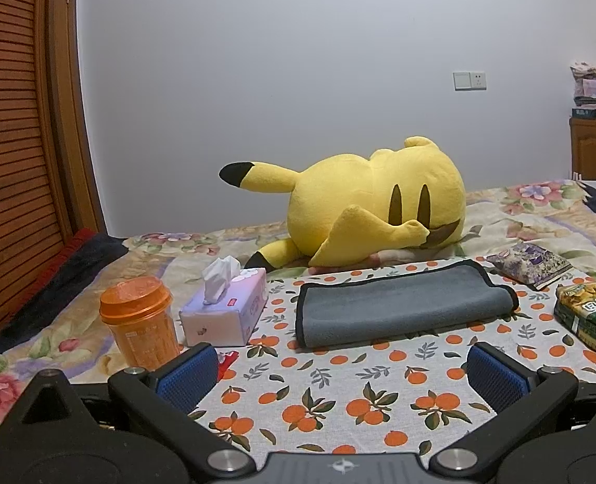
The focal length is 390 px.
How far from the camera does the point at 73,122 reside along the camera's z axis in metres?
1.692

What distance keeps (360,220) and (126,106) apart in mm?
1653

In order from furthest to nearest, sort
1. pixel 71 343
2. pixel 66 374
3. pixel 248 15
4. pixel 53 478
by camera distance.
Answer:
pixel 248 15
pixel 71 343
pixel 66 374
pixel 53 478

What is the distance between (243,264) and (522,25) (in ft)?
6.053

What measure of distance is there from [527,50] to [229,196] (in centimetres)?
172.7

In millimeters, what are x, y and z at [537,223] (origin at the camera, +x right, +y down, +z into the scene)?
(602, -52, 846)

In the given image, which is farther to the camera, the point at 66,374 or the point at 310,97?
the point at 310,97

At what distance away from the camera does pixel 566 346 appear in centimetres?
36.1

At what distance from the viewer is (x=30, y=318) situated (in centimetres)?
61.2

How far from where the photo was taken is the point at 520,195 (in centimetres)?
103.1

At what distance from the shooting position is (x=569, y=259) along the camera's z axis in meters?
0.612

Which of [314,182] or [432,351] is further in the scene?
[314,182]

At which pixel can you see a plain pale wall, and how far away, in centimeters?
(264, 52), 169.7 centimeters

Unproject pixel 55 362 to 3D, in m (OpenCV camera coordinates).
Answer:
(-0.388, 0.181, 0.501)

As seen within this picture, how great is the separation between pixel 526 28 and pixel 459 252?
1600 millimetres

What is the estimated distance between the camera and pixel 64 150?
2.937 feet

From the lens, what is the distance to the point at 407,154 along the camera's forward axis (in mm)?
800

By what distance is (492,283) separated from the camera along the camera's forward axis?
545 mm
